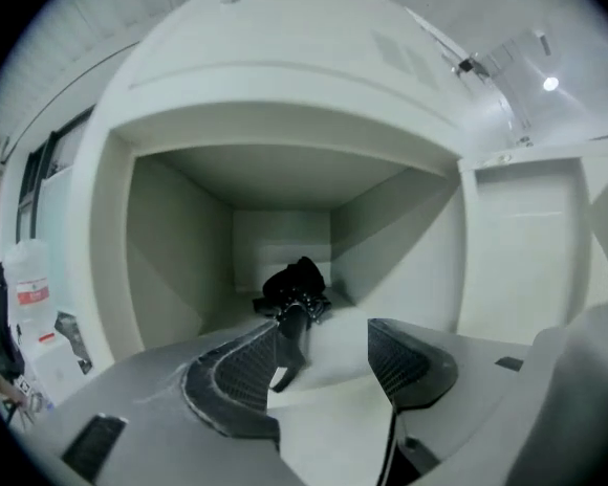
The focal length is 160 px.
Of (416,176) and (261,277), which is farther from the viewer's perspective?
(261,277)

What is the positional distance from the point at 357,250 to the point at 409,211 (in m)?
0.16

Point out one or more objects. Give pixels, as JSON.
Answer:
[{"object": "open locker", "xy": [180, 256]}]

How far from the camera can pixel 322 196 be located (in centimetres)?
31.8

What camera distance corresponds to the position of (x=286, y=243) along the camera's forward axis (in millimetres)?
460

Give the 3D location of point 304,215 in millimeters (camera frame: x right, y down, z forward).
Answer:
(1, -82, 464)

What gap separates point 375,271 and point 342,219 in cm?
17.6

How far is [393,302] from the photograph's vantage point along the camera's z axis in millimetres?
212

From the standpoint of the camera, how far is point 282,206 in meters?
0.40

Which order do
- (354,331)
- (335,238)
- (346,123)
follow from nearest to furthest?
(346,123)
(354,331)
(335,238)

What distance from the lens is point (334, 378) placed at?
13.3 cm

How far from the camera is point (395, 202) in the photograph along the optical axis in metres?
0.20

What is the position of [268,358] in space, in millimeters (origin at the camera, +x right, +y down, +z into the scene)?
(-22, 67, 80)

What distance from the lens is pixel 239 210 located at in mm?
425

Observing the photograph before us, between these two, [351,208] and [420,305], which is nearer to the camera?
[420,305]

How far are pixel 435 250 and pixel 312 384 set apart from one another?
0.19 metres

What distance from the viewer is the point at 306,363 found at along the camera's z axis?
0.16 metres

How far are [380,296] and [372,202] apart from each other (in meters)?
0.17
